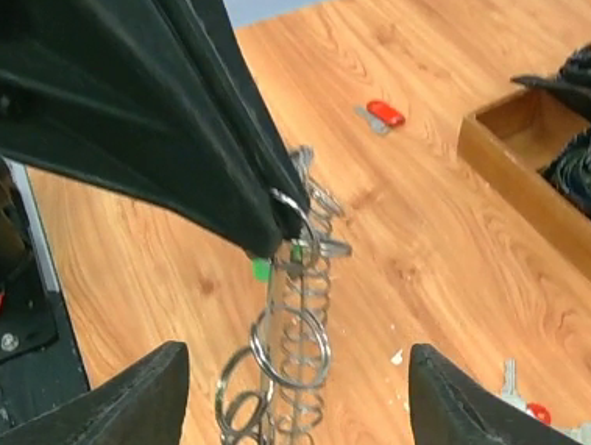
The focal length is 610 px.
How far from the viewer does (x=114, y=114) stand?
137 millimetres

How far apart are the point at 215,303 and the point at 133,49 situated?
0.409m

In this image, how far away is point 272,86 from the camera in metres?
0.695

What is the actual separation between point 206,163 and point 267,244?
2.4 cm

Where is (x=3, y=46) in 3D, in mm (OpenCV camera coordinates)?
(-64, -38, 139)

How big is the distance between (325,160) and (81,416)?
532 mm

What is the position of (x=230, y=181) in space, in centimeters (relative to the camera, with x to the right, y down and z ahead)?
(-1.4, -0.9, 13.5)

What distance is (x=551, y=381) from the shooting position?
17.52 inches

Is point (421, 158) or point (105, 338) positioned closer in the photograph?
point (105, 338)

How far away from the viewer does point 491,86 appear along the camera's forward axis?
2.195 feet

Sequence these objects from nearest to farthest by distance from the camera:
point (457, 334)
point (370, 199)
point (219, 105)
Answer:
point (219, 105) < point (457, 334) < point (370, 199)

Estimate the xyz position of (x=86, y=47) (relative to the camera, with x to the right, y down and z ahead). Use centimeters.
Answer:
(-4.4, -3.6, 13.2)

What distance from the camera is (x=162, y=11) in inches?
4.95

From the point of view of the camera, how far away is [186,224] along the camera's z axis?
57.4 centimetres

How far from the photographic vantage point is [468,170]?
0.592 meters

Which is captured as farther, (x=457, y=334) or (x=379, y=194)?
(x=379, y=194)

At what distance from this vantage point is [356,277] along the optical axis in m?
0.521

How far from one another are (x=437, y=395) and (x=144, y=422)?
2.15 inches

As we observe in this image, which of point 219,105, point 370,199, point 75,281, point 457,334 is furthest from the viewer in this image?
point 370,199

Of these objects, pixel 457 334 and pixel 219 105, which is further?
pixel 457 334

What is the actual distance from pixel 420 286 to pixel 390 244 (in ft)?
0.167

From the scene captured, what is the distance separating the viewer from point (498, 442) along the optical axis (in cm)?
8.2

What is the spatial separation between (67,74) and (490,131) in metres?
0.479
